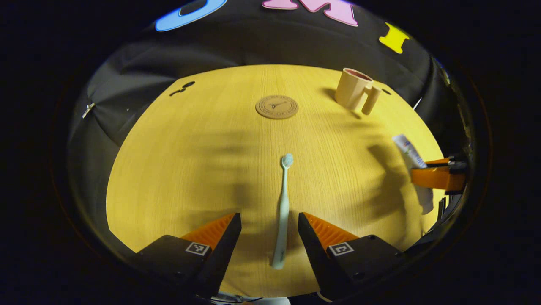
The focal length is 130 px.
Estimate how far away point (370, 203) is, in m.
0.154
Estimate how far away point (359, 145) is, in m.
0.217
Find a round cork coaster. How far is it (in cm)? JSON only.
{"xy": [275, 106], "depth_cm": 27.3}
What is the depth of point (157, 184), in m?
0.169
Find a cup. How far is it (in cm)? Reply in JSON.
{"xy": [356, 84], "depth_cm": 21.0}
